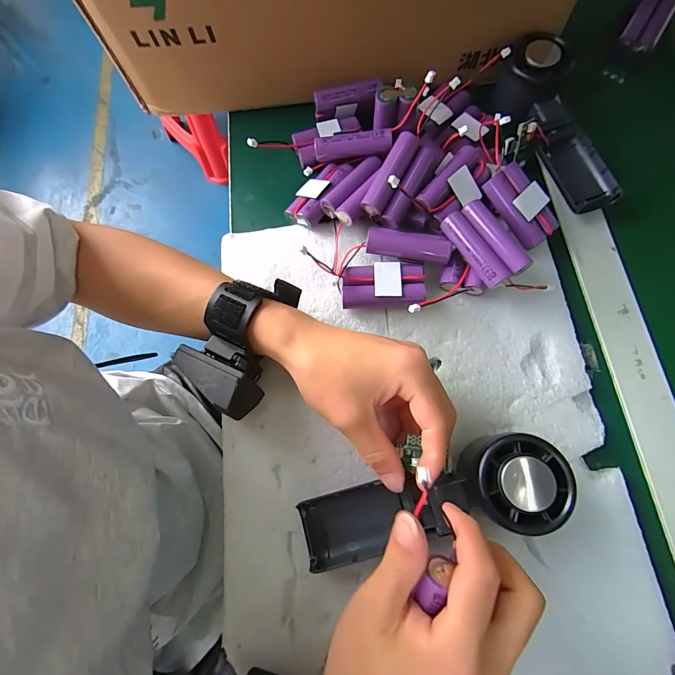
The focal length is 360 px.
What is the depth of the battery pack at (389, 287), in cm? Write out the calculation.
Edge pixels: (341, 287), (424, 284)
Actual span: about 6.7 cm
Span in the image = sqrt((424 - 341)^2 + (287 - 284)^2) = 83 px
Distance = focal length * actual span / span in the image = 360 * 6.7 / 83 = 29.1 cm
